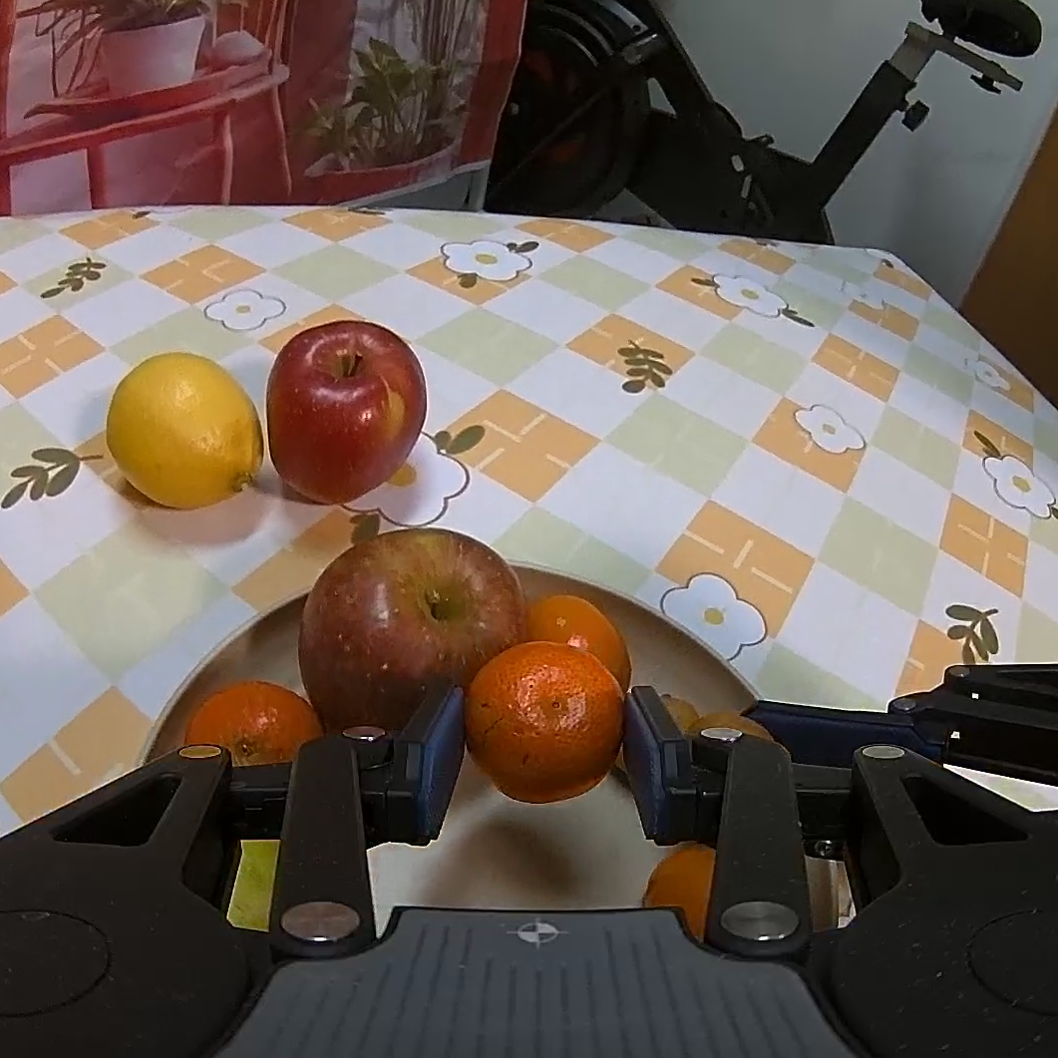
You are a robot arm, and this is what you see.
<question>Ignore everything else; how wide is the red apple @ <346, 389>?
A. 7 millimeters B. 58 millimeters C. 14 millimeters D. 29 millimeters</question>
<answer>B</answer>
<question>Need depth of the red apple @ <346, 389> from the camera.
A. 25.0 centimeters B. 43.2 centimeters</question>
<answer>A</answer>
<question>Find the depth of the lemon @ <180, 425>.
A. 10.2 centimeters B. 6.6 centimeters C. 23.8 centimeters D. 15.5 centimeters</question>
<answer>C</answer>
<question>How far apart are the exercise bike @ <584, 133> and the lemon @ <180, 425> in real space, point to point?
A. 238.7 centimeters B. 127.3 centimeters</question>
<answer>B</answer>
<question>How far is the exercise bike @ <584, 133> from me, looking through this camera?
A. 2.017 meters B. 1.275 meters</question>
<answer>B</answer>
